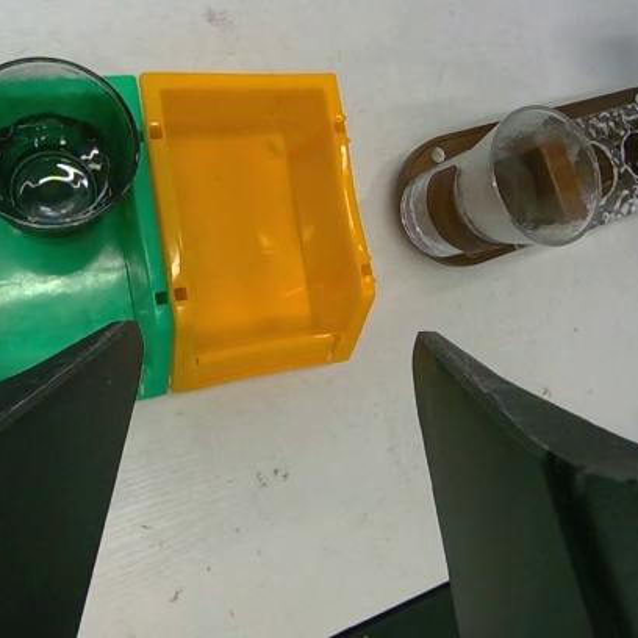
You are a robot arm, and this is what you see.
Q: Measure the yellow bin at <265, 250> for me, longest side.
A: roughly 17.7 cm
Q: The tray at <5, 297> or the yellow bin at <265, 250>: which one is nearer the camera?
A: the tray
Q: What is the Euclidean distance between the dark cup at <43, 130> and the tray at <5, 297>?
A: roughly 10.7 cm
